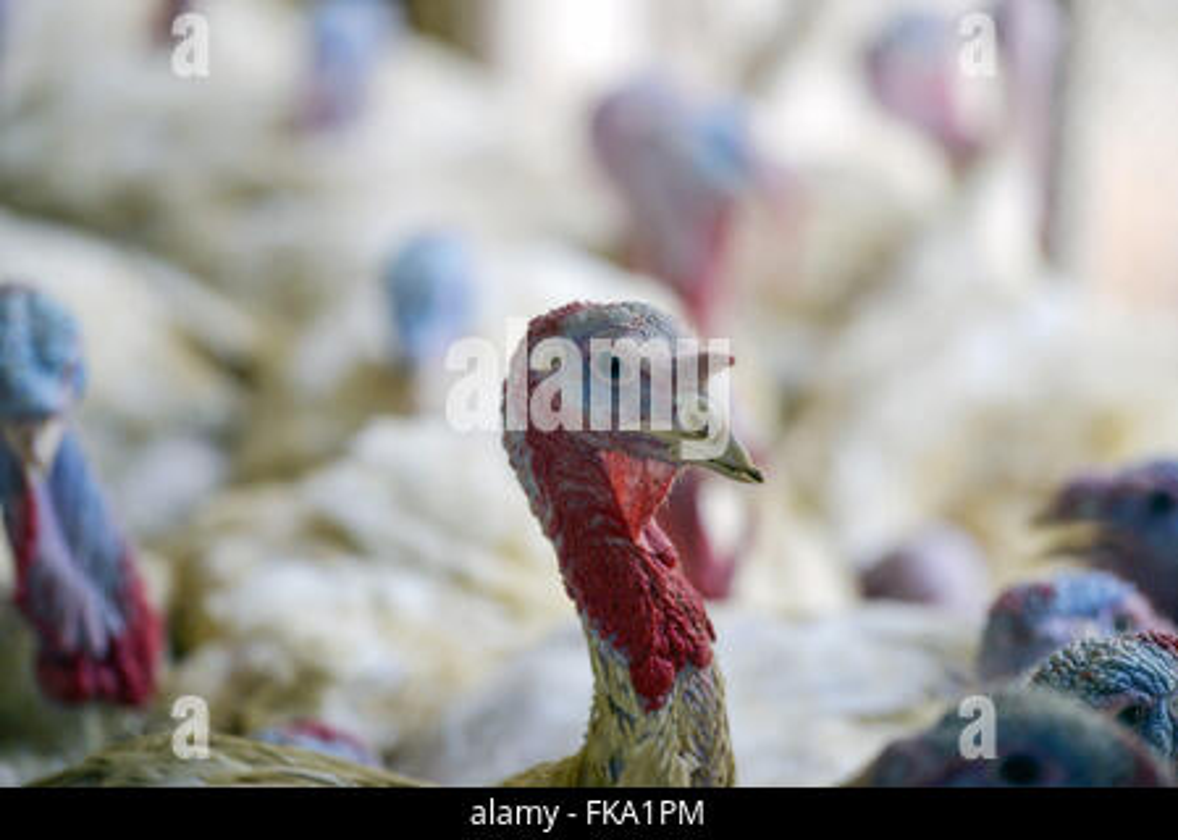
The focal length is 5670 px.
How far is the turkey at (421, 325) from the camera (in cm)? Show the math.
Edges: (249, 458), (643, 278)
Physical size ≈ 22.4 cm
Size in the image = √((643 - 249)² + (458 - 278)²) = 433 px
Depth = focal length × physical size / size in the image = 5670 × 22.4 / 433 = 293.3 cm
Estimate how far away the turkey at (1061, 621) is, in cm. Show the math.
Edges: (979, 678), (1168, 621)
Physical size ≈ 7.7 cm
Size in the image = √((1168 - 979)² + (678 - 621)²) = 197 px
Depth = focal length × physical size / size in the image = 5670 × 7.7 / 197 = 221.6 cm
